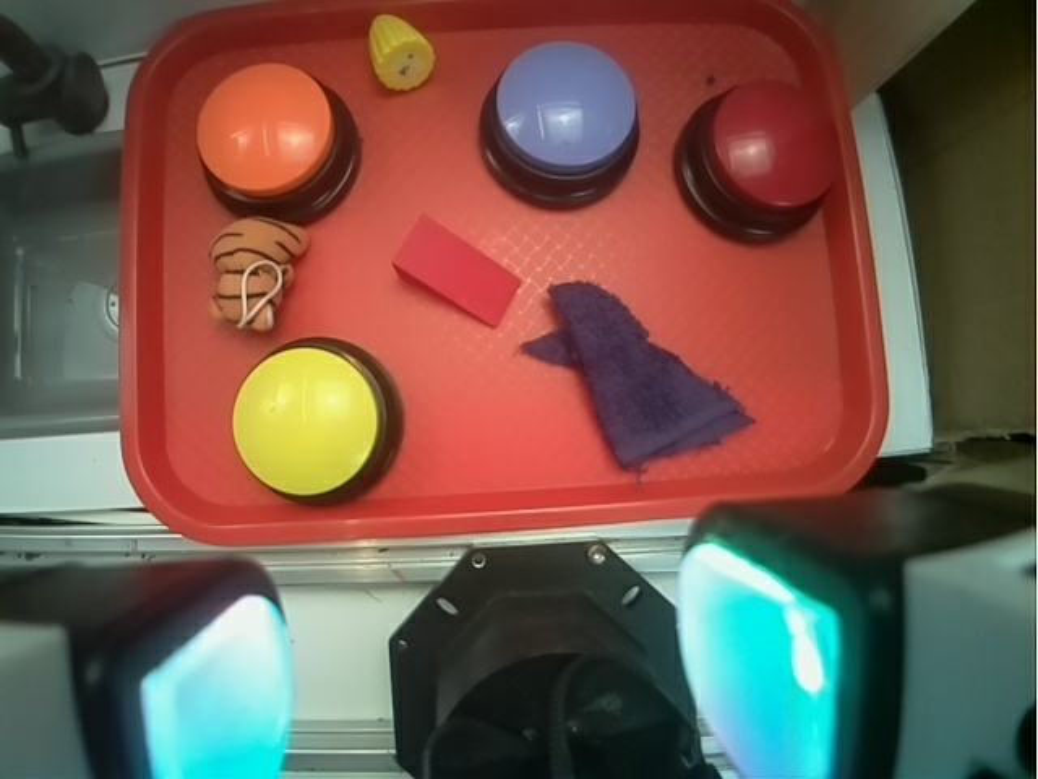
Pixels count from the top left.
The true width of the purple button near column 563, row 112 is 7.6 cm.
From the viewpoint of this photo, the purple button near column 563, row 112 is 27.1 cm away.
Seen from the camera, the rag near column 638, row 372 lies at a depth of 28.9 cm.
